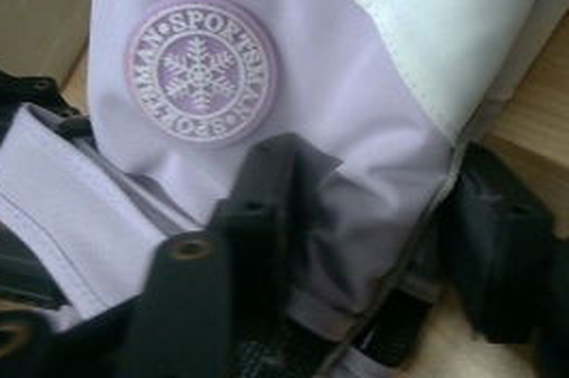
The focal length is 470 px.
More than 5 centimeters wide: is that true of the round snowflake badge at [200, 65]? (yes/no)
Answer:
No.
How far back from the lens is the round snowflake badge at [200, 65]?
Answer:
About 88 millimeters.
